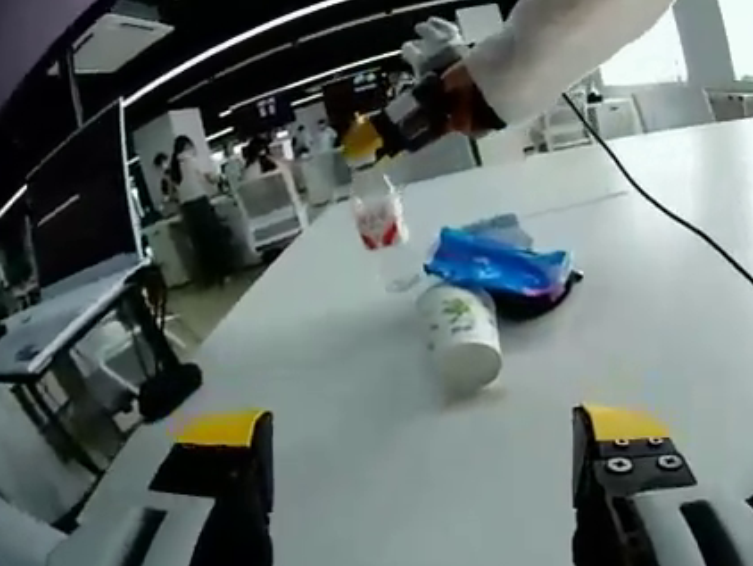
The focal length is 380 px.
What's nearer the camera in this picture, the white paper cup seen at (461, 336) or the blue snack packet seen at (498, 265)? the white paper cup
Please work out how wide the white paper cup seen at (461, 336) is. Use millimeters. ~55 millimeters
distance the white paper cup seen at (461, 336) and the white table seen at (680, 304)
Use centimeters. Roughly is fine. ~22 centimeters
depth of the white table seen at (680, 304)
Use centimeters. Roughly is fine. ~30 centimeters
